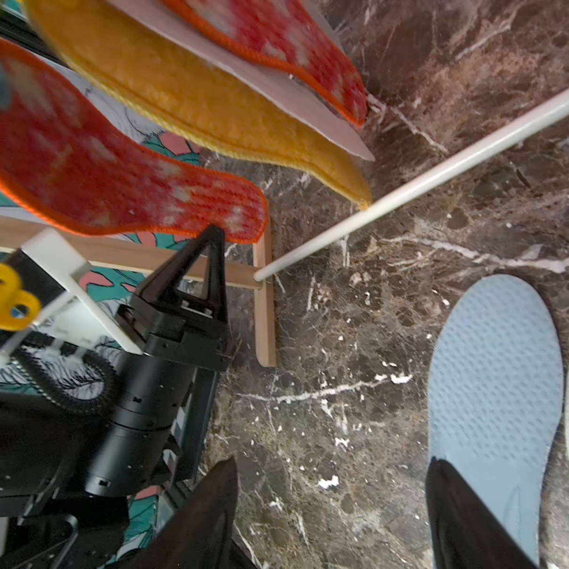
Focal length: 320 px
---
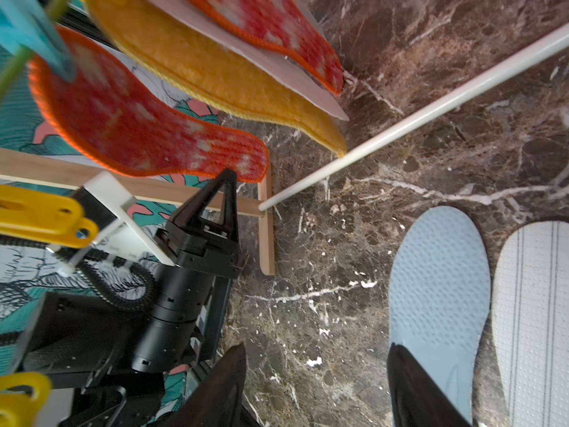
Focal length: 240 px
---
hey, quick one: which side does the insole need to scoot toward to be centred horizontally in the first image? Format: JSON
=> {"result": "right"}
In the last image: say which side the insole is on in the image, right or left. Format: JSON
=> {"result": "left"}
